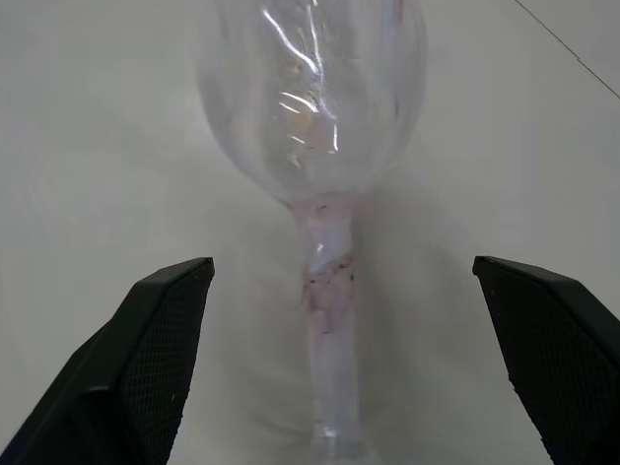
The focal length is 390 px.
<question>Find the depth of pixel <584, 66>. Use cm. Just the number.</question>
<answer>19.5</answer>
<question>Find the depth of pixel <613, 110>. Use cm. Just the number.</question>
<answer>19.4</answer>
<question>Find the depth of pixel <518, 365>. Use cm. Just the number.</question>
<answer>8.2</answer>
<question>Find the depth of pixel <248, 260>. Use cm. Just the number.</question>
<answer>12.8</answer>
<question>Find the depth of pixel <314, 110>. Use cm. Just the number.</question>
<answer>12.6</answer>
